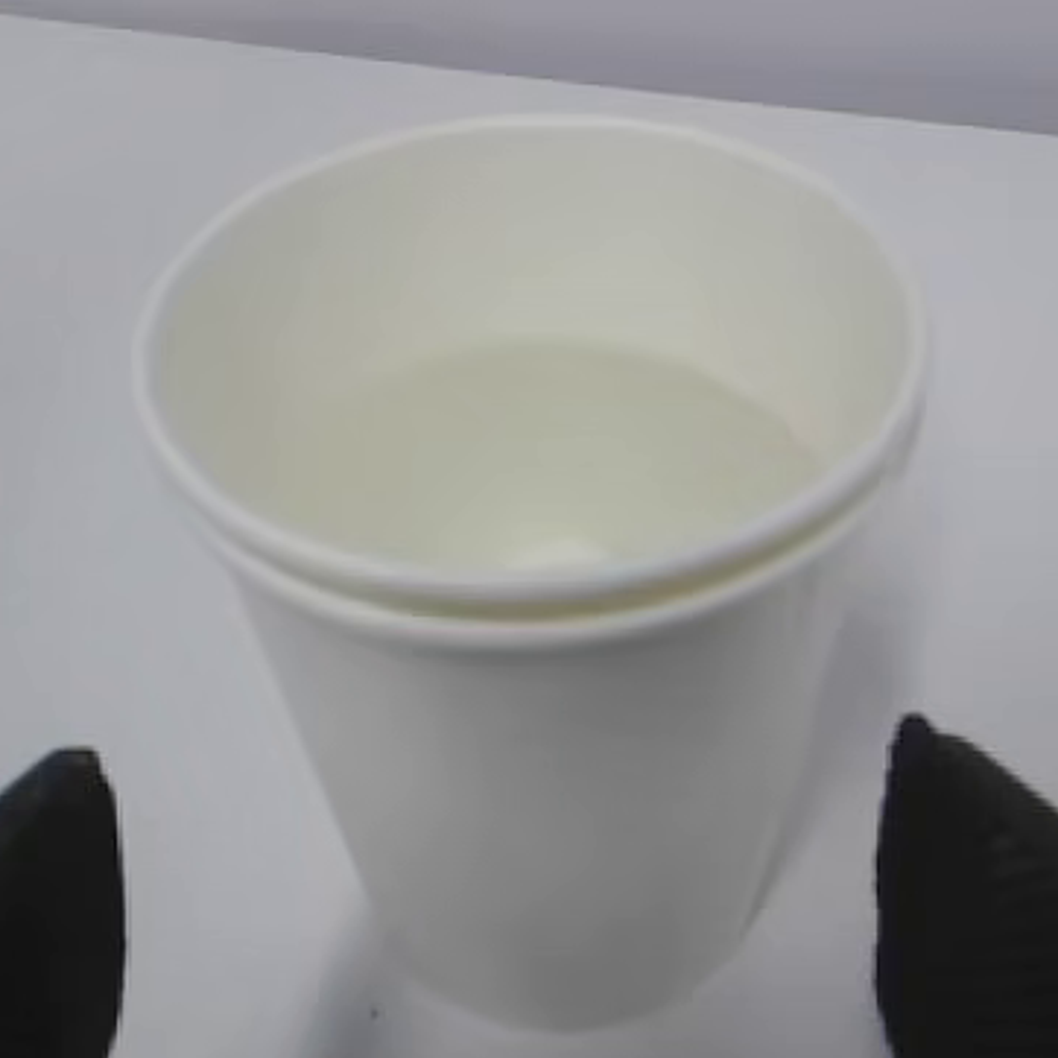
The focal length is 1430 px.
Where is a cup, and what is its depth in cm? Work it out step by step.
Position in the image: (536, 407)
Edges: (418, 134), (767, 864)
Size in pixels = sqrt((767 - 418)**2 + (864 - 134)**2) = 809 px
True size ~ 9.6 cm
Distance from the camera = focal length * true size / size in pixels = 1430 * 9.6 / 809 = 17.0 cm
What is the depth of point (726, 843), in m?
0.158
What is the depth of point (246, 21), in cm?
39.5
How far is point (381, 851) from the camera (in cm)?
16.4
